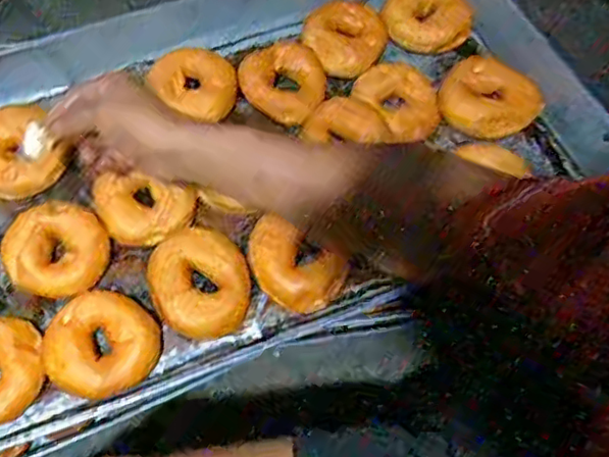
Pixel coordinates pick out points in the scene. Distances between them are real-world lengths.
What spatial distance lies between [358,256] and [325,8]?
0.309 m

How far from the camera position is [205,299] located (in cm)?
57.1

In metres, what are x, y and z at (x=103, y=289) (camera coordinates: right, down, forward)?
(-0.189, 0.057, 0.572)

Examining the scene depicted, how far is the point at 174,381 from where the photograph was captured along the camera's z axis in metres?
0.568

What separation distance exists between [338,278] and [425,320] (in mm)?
87

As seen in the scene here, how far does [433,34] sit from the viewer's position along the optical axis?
2.418 ft

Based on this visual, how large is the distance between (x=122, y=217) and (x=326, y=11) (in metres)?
0.340

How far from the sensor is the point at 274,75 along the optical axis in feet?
2.238

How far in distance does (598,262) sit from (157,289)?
36.5cm

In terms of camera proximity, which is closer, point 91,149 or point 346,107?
point 91,149

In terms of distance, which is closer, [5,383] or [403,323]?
[5,383]

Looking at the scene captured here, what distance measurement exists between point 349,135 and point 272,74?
0.108 m

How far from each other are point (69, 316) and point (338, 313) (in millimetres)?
247

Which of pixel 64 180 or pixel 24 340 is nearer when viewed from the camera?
pixel 24 340

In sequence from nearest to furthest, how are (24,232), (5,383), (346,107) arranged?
(5,383)
(24,232)
(346,107)

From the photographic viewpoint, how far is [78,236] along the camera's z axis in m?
0.575

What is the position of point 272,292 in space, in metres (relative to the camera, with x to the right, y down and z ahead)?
(-0.031, 0.059, 0.588)

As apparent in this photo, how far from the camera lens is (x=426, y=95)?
0.727 metres

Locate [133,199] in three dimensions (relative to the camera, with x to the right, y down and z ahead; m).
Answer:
(-0.168, -0.029, 0.599)

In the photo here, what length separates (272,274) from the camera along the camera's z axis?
58.8cm

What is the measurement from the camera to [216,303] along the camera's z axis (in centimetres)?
57.1

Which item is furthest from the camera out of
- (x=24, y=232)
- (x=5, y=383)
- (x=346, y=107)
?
(x=346, y=107)

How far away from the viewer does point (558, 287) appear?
1.779ft
